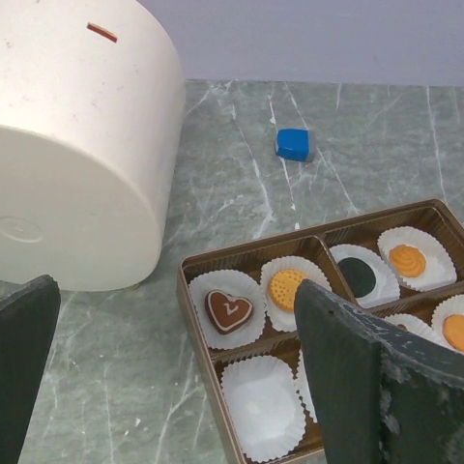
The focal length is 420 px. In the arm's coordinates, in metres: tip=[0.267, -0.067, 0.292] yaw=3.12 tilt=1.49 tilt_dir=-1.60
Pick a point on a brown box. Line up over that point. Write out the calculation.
Brown box: pixel (427, 215)
Going straight down, the gripper lands at: (158, 427)
Error right in the image ≈ 0.300 m
Error up in the image ≈ 0.228 m
Image right, in the arm's axes = (cos(yaw), sin(yaw)) = (cos(3.12), sin(3.12)) = (-1.000, 0.022)
Image up, in the arm's axes = (-sin(yaw), cos(yaw)) = (-0.022, -1.000)
Move = error right × image right + error up × image up = 0.300 × (-1.000, 0.022) + 0.228 × (-0.022, -1.000) = (-0.305, -0.221) m
Goal = tip + move = (0.267, -0.067) + (-0.305, -0.221) = (-0.038, -0.288) m
Distance to move = √((-0.305)² + (-0.221)²) = 0.377 m
Lined up to begin with (within 0.02 m)? 0.377 ≥ 0.02, so no
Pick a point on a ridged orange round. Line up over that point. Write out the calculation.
Ridged orange round: pixel (408, 260)
Going straight down, the gripper lands at: (158, 427)
Error right in the image ≈ 0.277 m
Error up in the image ≈ 0.181 m
Image right, in the arm's axes = (cos(yaw), sin(yaw)) = (cos(3.12), sin(3.12)) = (-1.000, 0.022)
Image up, in the arm's axes = (-sin(yaw), cos(yaw)) = (-0.022, -1.000)
Move = error right × image right + error up × image up = 0.277 × (-1.000, 0.022) + 0.181 × (-0.022, -1.000) = (-0.281, -0.175) m
Goal = tip + move = (0.267, -0.067) + (-0.281, -0.175) = (-0.014, -0.242) m
Distance to move = √((-0.281)² + (-0.175)²) = 0.331 m
Lined up to begin with (within 0.02 m)? 0.331 ≥ 0.02, so no
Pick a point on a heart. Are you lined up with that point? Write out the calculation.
Heart: pixel (228, 308)
Going straight down, the gripper lands at: (158, 427)
Error right in the image ≈ 0.066 m
Error up in the image ≈ 0.112 m
Image right, in the arm's axes = (cos(yaw), sin(yaw)) = (cos(3.12), sin(3.12)) = (-1.000, 0.022)
Image up, in the arm's axes = (-sin(yaw), cos(yaw)) = (-0.022, -1.000)
Move = error right × image right + error up × image up = 0.066 × (-1.000, 0.022) + 0.112 × (-0.022, -1.000) = (-0.068, -0.111) m
Goal = tip + move = (0.267, -0.067) + (-0.068, -0.111) = (0.199, -0.178) m
Distance to move = √((-0.068)² + (-0.111)²) = 0.130 m
Lined up (within 0.02 m)? 0.130 ≥ 0.02, so no
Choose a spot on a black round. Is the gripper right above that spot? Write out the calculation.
Black round: pixel (360, 275)
Going straight down, the gripper lands at: (158, 427)
Error right in the image ≈ 0.215 m
Error up in the image ≈ 0.159 m
Image right, in the arm's axes = (cos(yaw), sin(yaw)) = (cos(3.12), sin(3.12)) = (-1.000, 0.022)
Image up, in the arm's axes = (-sin(yaw), cos(yaw)) = (-0.022, -1.000)
Move = error right × image right + error up × image up = 0.215 × (-1.000, 0.022) + 0.159 × (-0.022, -1.000) = (-0.218, -0.154) m
Goal = tip + move = (0.267, -0.067) + (-0.218, -0.154) = (0.049, -0.221) m
Distance to move = √((-0.218)² + (-0.154)²) = 0.267 m
Lined up (within 0.02 m)? 0.267 ≥ 0.02, so no
